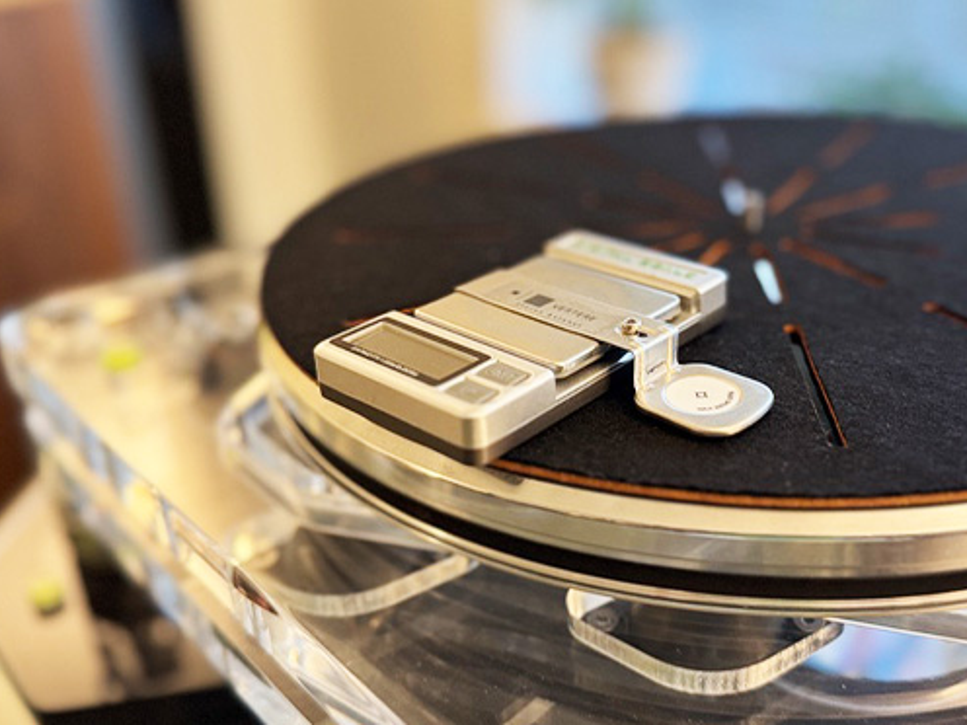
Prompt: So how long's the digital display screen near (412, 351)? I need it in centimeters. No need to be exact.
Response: 4

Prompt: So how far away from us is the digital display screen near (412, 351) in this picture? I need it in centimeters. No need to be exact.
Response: 43

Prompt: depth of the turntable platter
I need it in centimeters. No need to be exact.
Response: 47

